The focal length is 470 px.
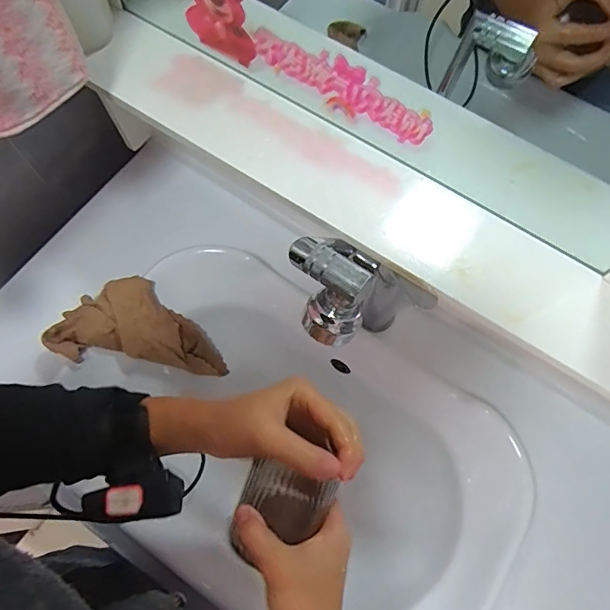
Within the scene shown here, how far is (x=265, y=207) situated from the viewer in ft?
2.475

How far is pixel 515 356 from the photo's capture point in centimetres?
59.0

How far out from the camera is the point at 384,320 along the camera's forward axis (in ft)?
2.046

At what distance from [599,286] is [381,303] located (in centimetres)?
22.2

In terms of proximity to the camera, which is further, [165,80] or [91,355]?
[91,355]

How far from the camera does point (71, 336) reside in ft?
1.848

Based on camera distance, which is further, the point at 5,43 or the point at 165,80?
the point at 165,80

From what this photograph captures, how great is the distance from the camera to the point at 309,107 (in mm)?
471

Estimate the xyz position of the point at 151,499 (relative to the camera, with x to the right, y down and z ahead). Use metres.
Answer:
(-0.117, 0.148, 0.354)

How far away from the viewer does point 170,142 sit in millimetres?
673

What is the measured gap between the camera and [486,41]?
1.505 ft

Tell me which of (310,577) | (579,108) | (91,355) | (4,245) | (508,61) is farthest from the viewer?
(579,108)

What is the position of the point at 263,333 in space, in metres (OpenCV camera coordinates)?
(-0.059, 0.041, 0.661)

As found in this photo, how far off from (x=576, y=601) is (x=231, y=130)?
642 millimetres

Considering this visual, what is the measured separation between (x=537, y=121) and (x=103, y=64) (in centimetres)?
63.8

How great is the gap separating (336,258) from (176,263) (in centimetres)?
31.8

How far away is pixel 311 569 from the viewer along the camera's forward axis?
12.50 inches

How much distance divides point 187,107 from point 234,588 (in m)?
0.520

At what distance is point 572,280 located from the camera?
0.421 metres

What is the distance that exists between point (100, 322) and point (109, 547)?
0.853ft

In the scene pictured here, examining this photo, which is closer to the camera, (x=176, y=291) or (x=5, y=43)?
(x=5, y=43)

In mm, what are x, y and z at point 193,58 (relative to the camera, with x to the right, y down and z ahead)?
(-117, -257, 490)

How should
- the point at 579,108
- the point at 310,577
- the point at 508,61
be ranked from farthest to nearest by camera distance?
the point at 579,108, the point at 508,61, the point at 310,577
